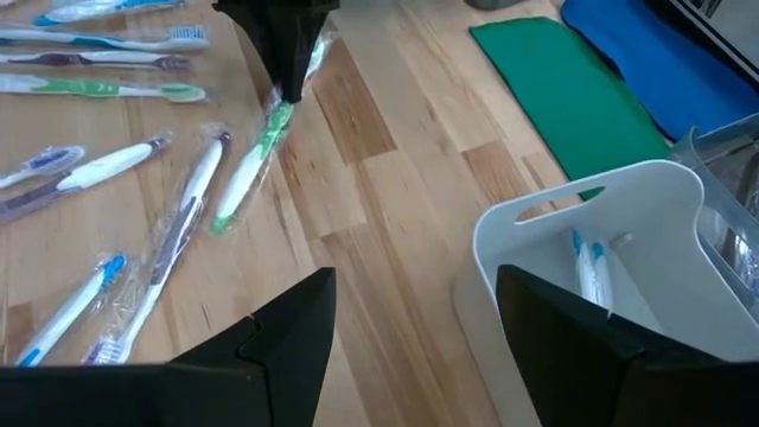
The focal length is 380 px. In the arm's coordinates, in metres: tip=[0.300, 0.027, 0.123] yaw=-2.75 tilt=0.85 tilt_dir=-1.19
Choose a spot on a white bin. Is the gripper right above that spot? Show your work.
White bin: pixel (593, 254)
Going straight down, the gripper lands at: (402, 350)
Gap right in the picture ≈ 0.122 m
Gap up in the picture ≈ 0.056 m
Picture right, in the arm's axes = (cos(yaw), sin(yaw)) = (cos(-2.75), sin(-2.75)) = (-0.924, -0.382)
Picture up, in the arm's axes = (-sin(yaw), cos(yaw)) = (0.382, -0.924)
Move = gap right × picture right + gap up × picture up = 0.122 × (-0.924, -0.382) + 0.056 × (0.382, -0.924) = (-0.091, -0.098) m
Goal = tip + move = (0.300, 0.027) + (-0.091, -0.098) = (0.209, -0.071) m
Distance to move = √((-0.091)² + (-0.098)²) = 0.134 m
Lined up (within 0.02 m)? 0.134 ≥ 0.02, so no
